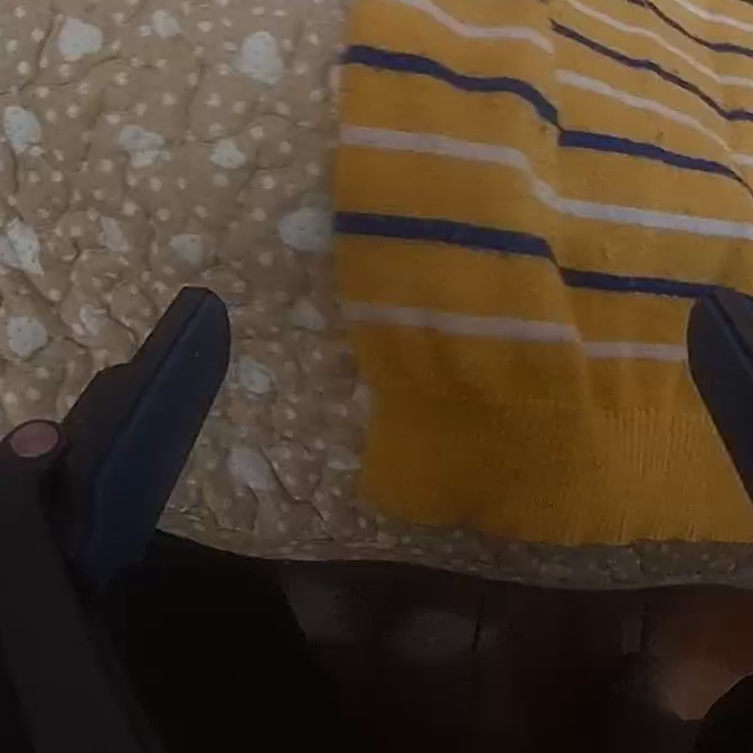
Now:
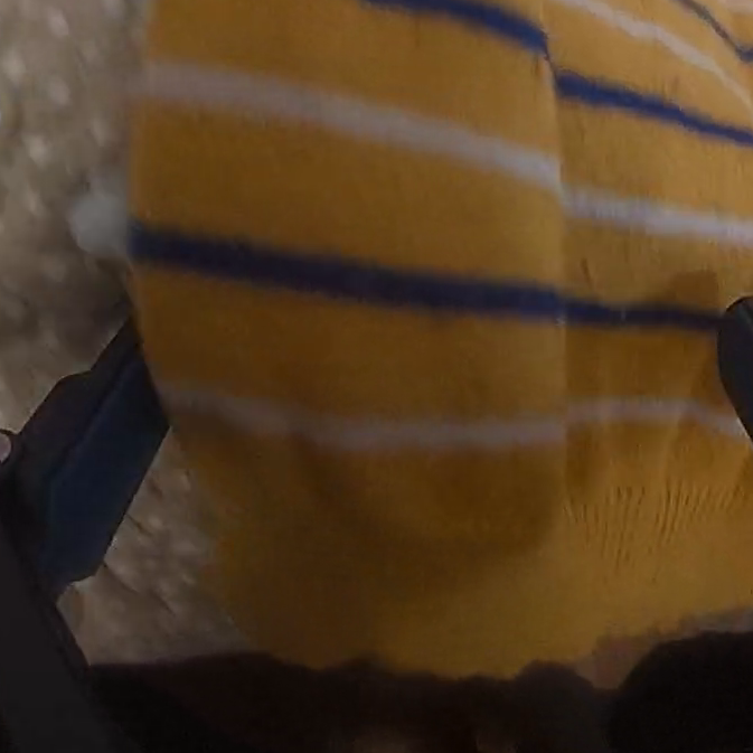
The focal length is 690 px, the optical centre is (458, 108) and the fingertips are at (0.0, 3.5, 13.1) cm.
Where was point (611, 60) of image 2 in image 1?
[609, 121]
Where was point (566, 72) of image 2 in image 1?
[573, 129]
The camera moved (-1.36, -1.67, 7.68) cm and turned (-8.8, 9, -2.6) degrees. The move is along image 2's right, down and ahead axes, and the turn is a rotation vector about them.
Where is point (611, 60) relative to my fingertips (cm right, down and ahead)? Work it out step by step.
Match in image 1: (609, 121)
Lens distortion: small
Corrected for the turn = (609, 121) rotated by (8.8, -9, 2.6) degrees = (501, 19)
Shift in x = 501 - 611 = -110 px
Pixels from centre = 501 - 458 = 43 px
Depth = (focal length * move right - pixels from centre * move ahead) / shift = (690 * (-1.36) - 43 * 7.68) / (-110) = (-938.4 - 330.24) / (-110) = -1268.64 / (-110) = 11.5 cm
Right of the camera = (x - centre x) * depth / focal length = (611 - 458) * 11.5 / 690 = 2.5 cm
Down from the camera = (y - centre y) * depth / focal length = (60 - 108) * 11.5 / 690 = -0.8 cm
From the fingertips = (right, down, depth) - fingertips = (2.5, -0.8, 11.5) - (0.0, 3.5, 13.1) = (2.5, -4.3, -1.6) cm
If I closed now, would that point be between the fingertips? no
